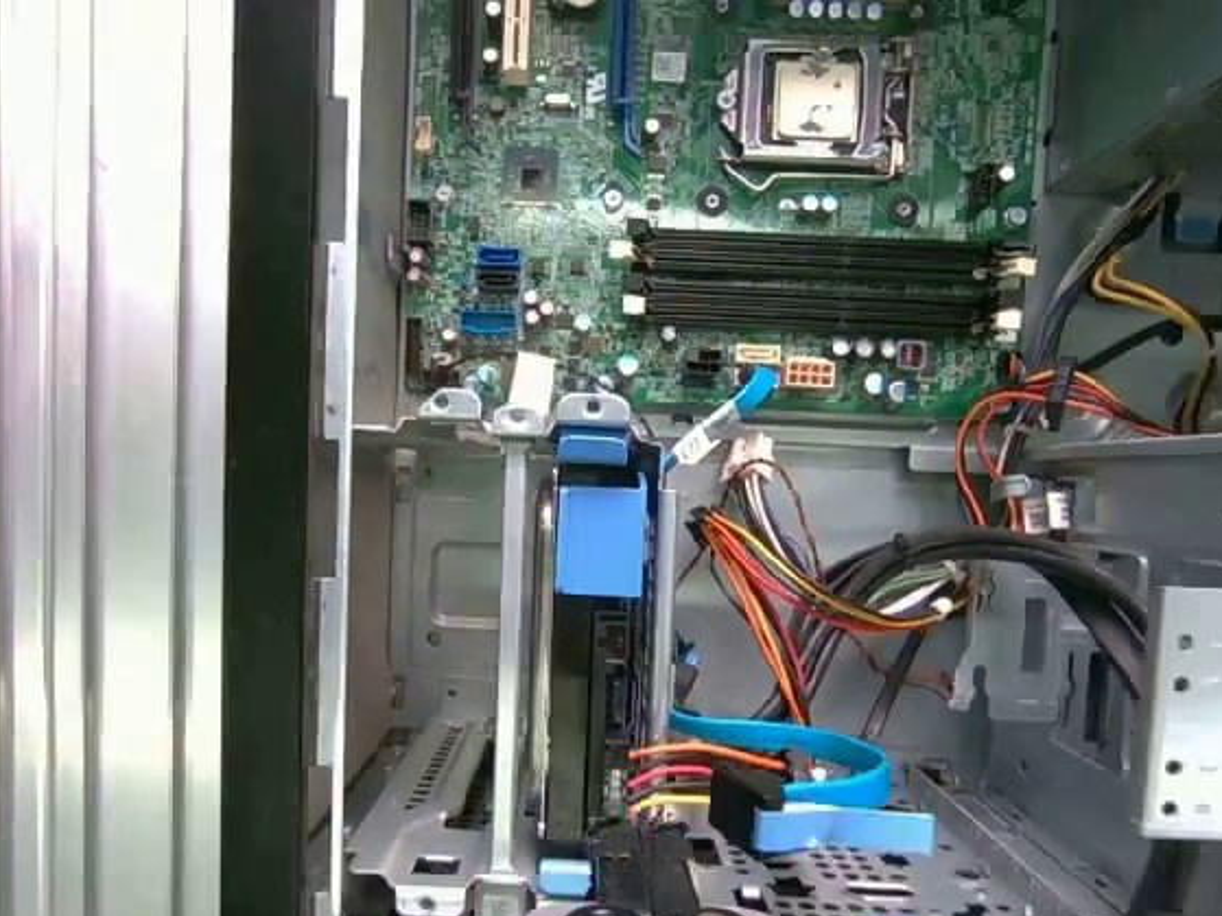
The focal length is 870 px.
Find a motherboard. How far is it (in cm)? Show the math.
Pixel: (670, 197)
Opposite edges: (409, 194), (1029, 211)
Span in pixels = sqrt((1029 - 409)^2 + (211 - 194)^2) = 620 px
Actual span: about 24.5 cm
Depth = focal length * actual span / span in pixels = 870 * 24.5 / 620 = 34.4 cm
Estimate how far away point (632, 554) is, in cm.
21.0
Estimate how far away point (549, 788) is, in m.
0.22
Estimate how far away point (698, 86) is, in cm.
33.9
